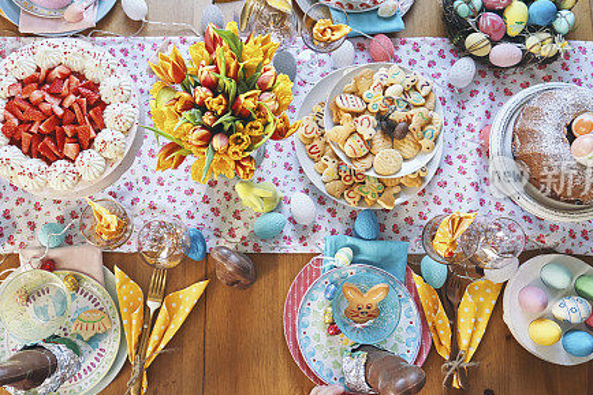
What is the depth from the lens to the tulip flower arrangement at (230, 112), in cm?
104.2
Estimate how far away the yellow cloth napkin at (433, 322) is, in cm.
132.7
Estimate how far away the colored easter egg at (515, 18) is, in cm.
137.7
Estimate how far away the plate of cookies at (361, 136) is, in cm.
133.6
